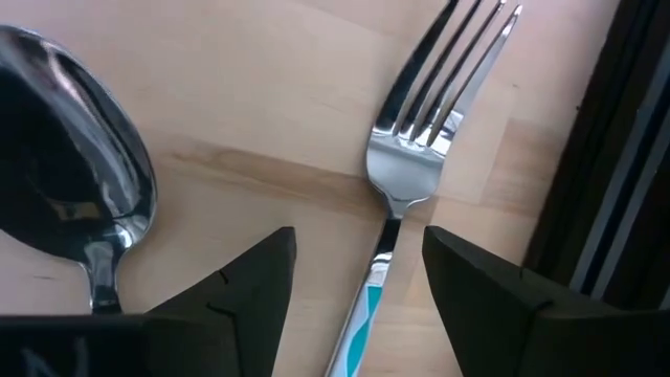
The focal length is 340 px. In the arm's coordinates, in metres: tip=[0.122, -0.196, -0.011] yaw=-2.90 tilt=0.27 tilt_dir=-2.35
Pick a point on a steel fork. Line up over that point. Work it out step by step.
Steel fork: pixel (410, 172)
Spot straight below the gripper: (367, 246)
Error right in the image ≈ 0.011 m
Error up in the image ≈ 0.024 m
Image right, in the arm's axes = (cos(yaw), sin(yaw)) = (cos(-2.90), sin(-2.90)) = (-0.971, -0.239)
Image up, in the arm's axes = (-sin(yaw), cos(yaw)) = (0.239, -0.971)
Move = error right * image right + error up * image up = 0.011 * (-0.971, -0.239) + 0.024 * (0.239, -0.971) = (-0.005, -0.026) m
Goal = tip + move = (0.122, -0.196) + (-0.005, -0.026) = (0.117, -0.222) m
Distance to move = sqrt((-0.005)^2 + (-0.026)^2) = 0.026 m
Lined up before moving (within 0.02 m)? 0.026 >= 0.02, so no
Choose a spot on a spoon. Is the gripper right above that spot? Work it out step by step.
Spoon: pixel (72, 209)
Spot straight below the gripper: (367, 246)
Error right in the image ≈ -0.077 m
Error up in the image ≈ 0.019 m
Image right, in the arm's axes = (cos(yaw), sin(yaw)) = (cos(-2.90), sin(-2.90)) = (-0.971, -0.239)
Image up, in the arm's axes = (-sin(yaw), cos(yaw)) = (0.239, -0.971)
Move = error right * image right + error up * image up = -0.077 * (-0.971, -0.239) + 0.019 * (0.239, -0.971) = (0.079, 0.000) m
Goal = tip + move = (0.122, -0.196) + (0.079, 0.000) = (0.201, -0.196) m
Distance to move = sqrt(0.079^2 + 0.000^2) = 0.079 m
Lined up (within 0.02 m)? 0.079 >= 0.02, so no
